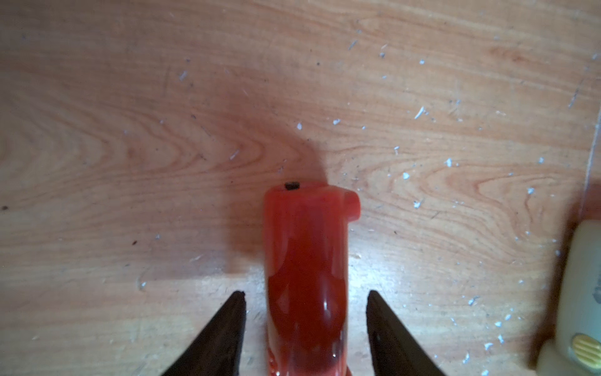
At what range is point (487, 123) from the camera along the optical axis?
119 mm

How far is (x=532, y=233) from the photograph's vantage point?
5.50 inches

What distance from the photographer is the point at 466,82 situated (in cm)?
11.3

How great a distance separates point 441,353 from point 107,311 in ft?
0.646

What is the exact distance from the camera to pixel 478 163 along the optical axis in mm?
123

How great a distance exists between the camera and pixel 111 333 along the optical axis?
0.100 meters

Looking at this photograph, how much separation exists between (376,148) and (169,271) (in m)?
0.117

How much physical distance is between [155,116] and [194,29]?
0.037 m

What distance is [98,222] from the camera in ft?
0.299

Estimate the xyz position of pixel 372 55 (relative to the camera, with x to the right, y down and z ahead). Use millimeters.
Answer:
(33, -57, 101)

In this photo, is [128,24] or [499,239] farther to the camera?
[499,239]

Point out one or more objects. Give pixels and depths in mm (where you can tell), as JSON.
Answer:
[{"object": "red plug nub", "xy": [353, 204]}, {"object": "red flashlight", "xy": [305, 260], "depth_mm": 75}]

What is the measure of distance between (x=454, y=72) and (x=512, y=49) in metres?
0.038

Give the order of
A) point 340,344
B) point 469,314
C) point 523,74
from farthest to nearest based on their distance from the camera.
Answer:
point 469,314 → point 523,74 → point 340,344

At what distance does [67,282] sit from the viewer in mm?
93

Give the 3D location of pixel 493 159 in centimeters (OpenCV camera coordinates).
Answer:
(11.2, -1.2, 12.4)

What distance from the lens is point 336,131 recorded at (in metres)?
0.104

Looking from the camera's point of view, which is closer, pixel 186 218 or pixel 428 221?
pixel 186 218
